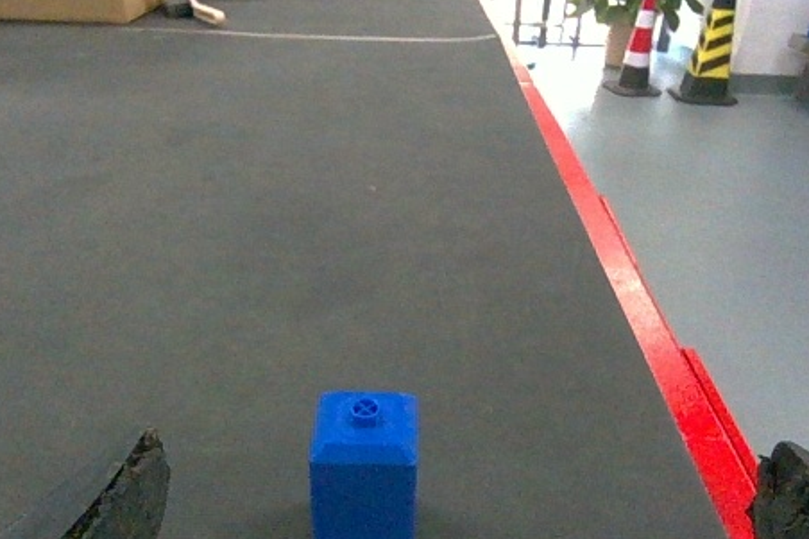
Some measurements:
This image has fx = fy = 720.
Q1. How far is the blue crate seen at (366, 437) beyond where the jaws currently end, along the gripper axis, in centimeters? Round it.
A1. ~16 centimeters

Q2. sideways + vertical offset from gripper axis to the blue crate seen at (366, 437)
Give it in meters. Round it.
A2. left by 0.02 meters, down by 0.13 meters

